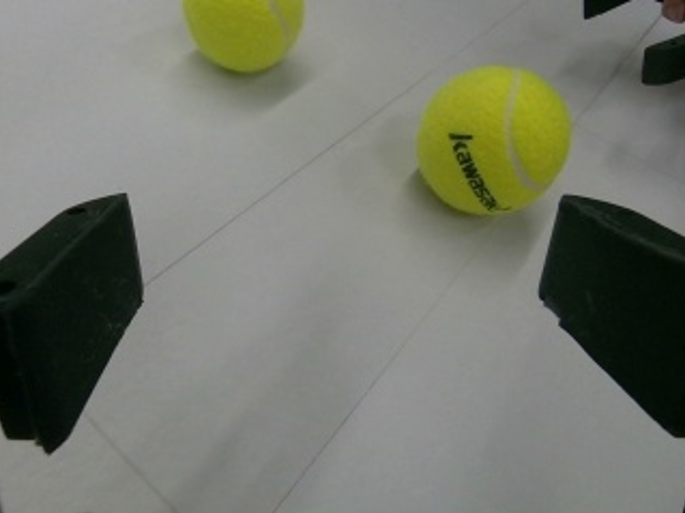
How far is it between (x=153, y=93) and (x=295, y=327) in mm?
159

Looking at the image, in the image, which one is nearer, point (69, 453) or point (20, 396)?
point (20, 396)

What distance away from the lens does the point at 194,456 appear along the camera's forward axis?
14.7cm

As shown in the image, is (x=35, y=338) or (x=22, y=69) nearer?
(x=35, y=338)

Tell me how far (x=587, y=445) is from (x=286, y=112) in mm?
208

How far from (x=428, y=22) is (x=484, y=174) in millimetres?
209

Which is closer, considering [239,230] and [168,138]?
[239,230]

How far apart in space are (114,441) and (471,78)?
7.64 inches

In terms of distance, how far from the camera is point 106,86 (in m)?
0.244

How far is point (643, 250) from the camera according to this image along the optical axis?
76mm

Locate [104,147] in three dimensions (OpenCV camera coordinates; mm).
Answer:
(-116, -53, 219)

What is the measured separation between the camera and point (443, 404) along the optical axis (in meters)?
0.174

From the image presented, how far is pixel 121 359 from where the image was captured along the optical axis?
160mm

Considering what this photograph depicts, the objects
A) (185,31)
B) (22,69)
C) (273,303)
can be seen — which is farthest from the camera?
(185,31)

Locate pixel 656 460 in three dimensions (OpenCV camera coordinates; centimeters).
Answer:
(11.5, 7.5, 17.8)

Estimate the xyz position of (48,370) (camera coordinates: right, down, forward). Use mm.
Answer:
(-43, 17, 65)

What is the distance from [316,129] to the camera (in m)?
0.254

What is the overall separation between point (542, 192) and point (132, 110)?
205mm

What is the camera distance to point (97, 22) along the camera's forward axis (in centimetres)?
27.9

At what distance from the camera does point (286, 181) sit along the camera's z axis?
8.92 inches

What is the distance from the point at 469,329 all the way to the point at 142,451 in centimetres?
13.1

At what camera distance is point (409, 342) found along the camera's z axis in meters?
0.188

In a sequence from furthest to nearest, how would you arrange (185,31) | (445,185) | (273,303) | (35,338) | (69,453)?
(185,31)
(445,185)
(273,303)
(69,453)
(35,338)
